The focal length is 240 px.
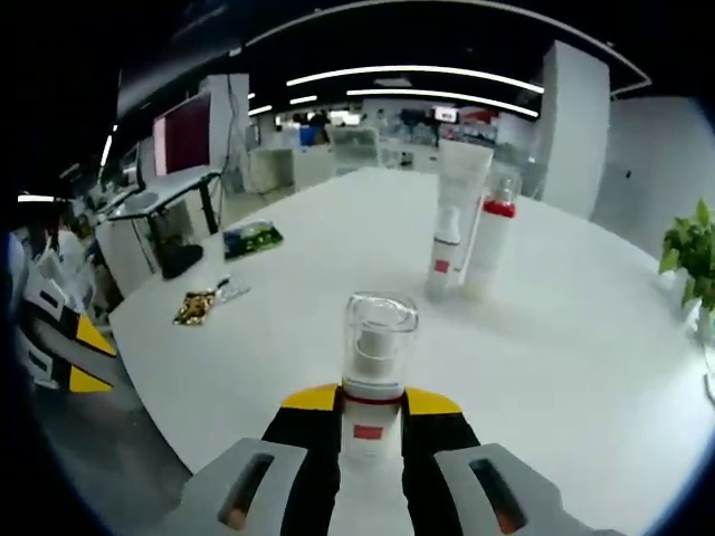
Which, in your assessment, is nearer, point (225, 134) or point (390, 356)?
point (390, 356)

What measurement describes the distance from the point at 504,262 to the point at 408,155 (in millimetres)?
2200

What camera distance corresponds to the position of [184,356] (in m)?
0.199

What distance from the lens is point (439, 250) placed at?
25.2 centimetres

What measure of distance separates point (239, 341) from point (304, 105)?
559.0 centimetres

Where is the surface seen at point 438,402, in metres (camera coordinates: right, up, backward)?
(0.028, -0.052, -0.089)

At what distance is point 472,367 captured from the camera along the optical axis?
21.0cm

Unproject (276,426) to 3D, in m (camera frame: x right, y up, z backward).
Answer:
(-0.033, -0.050, -0.065)

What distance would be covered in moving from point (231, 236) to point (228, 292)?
8.01 inches

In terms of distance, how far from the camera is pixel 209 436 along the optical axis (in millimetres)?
136

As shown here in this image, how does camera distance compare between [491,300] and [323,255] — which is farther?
[323,255]

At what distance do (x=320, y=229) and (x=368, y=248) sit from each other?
0.409 feet

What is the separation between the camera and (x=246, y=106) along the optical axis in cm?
294.7

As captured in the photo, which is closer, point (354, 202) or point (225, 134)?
point (354, 202)

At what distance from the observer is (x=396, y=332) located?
8.3 centimetres

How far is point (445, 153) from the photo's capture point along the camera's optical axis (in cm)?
22.3

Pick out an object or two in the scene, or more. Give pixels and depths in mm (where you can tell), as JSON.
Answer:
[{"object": "clear-capped pump bottle", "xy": [377, 369]}, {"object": "white worktop", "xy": [559, 369], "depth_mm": 196}, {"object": "tall white tube", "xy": [464, 190], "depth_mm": 231}, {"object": "red label", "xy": [441, 266], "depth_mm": 259}, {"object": "red cap", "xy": [499, 208], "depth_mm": 222}]

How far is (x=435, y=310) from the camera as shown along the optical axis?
278 millimetres
